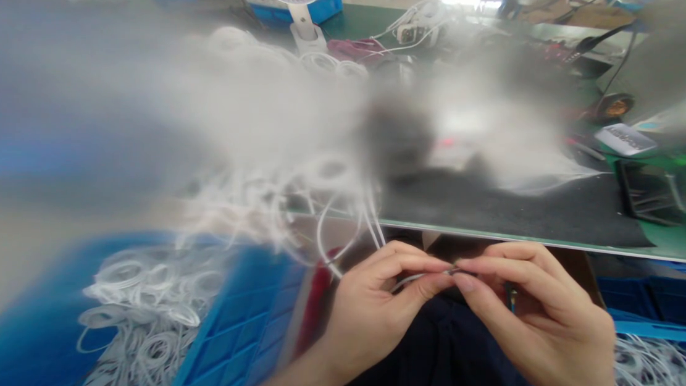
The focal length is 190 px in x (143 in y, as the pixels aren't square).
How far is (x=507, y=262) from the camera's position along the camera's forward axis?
0.112 meters

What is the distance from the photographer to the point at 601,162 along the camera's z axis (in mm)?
247

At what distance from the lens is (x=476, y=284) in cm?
12.2

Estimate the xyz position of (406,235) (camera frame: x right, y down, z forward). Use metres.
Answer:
(0.159, 0.144, 0.470)

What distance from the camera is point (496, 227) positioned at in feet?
0.816

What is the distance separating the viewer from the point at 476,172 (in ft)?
0.939

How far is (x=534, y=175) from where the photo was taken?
26.1 cm

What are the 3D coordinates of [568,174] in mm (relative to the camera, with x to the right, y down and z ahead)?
(396, -44, 247)

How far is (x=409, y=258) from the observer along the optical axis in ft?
0.540

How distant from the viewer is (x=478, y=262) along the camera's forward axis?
124 mm

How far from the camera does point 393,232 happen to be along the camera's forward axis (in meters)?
0.474

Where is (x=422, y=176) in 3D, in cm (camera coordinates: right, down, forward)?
(13.4, -3.8, 30.7)
